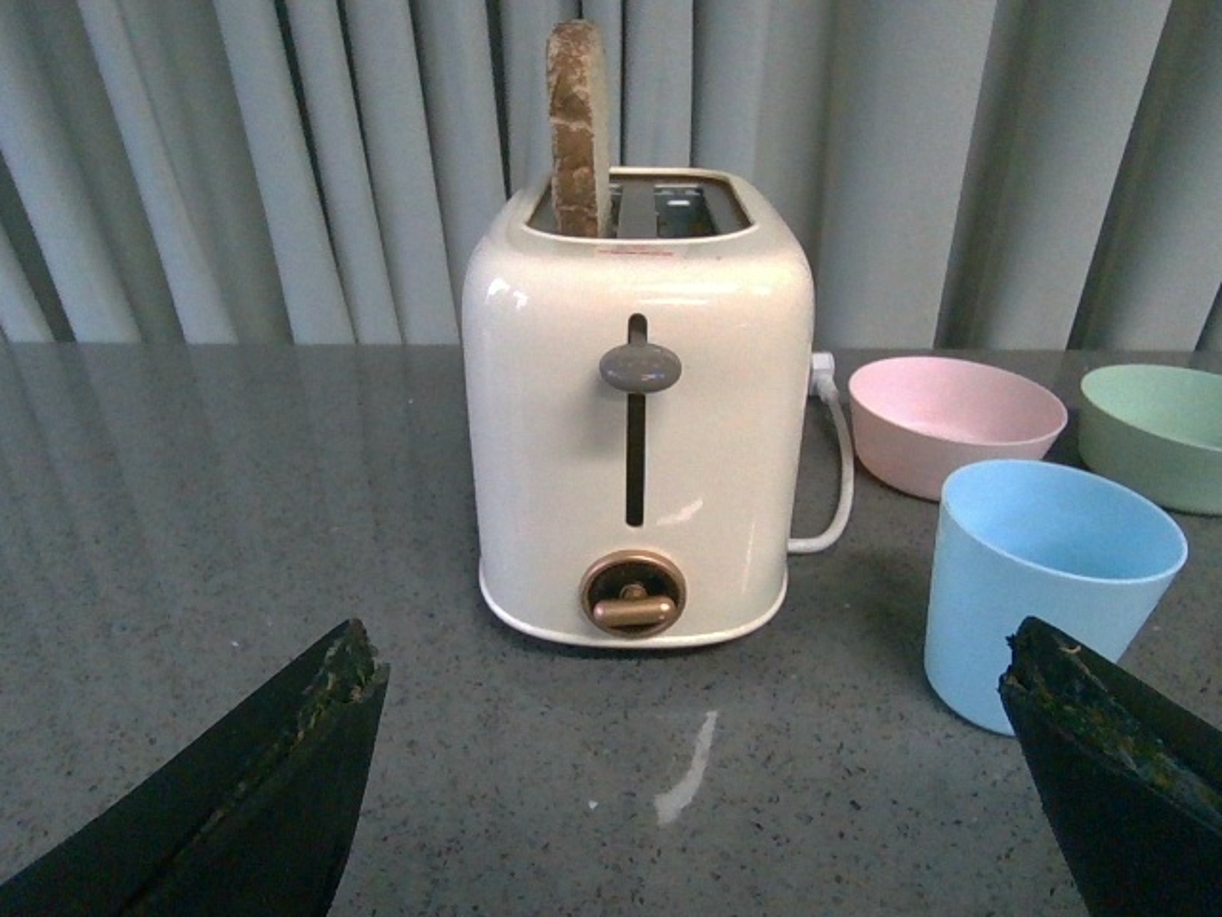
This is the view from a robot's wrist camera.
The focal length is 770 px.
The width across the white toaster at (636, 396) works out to 0.117 metres.
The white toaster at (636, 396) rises 0.162 metres from the tabletop.
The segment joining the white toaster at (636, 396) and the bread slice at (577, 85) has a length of 0.132 metres.
